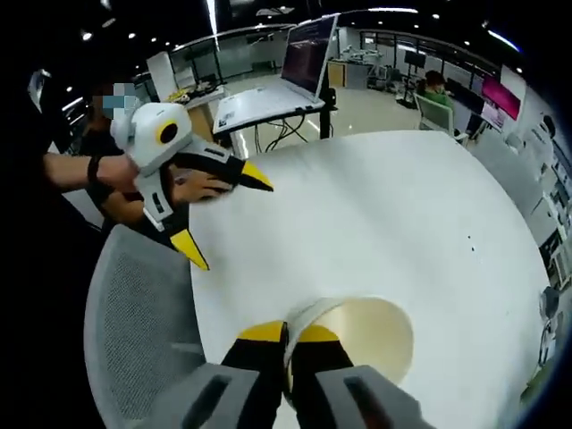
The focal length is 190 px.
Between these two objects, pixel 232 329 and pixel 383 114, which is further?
pixel 383 114

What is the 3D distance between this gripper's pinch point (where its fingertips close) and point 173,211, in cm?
15.5

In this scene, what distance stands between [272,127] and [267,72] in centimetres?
388.4

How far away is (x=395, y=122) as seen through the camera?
2.148 meters

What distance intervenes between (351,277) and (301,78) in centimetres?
50.4

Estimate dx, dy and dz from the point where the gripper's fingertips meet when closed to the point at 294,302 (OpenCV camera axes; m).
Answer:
(0.000, 0.060, 0.153)

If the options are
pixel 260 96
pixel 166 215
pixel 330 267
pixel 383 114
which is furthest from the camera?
pixel 383 114

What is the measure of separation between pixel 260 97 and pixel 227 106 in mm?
103

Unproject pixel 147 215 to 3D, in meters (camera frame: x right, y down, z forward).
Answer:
(-0.146, -0.014, 0.158)

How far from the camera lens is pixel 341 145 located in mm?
526

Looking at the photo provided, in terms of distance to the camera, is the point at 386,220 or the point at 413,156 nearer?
the point at 386,220

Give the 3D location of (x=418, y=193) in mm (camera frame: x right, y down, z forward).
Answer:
(338, -92, 391)

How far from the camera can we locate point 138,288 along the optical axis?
21.9 centimetres

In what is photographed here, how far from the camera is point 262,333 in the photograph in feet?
0.296

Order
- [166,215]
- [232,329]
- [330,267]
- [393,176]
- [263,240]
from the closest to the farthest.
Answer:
1. [166,215]
2. [232,329]
3. [330,267]
4. [263,240]
5. [393,176]

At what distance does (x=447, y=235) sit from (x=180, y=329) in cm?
58.1

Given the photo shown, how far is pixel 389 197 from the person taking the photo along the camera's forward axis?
39.0 centimetres

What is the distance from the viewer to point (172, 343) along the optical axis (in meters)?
0.227

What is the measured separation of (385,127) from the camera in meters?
2.041

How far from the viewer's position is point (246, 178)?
0.226m

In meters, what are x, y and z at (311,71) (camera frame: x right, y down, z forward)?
(0.059, -0.381, 0.331)

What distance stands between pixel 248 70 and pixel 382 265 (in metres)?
6.162

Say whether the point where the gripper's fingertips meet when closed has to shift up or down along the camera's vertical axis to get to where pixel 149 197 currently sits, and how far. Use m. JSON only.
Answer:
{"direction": "up", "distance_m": 0.088}

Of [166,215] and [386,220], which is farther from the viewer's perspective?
[386,220]

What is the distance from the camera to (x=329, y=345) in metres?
0.078

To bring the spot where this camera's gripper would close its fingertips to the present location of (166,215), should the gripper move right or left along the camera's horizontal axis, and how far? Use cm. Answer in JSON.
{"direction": "left", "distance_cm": 13.5}

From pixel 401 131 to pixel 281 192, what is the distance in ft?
1.964
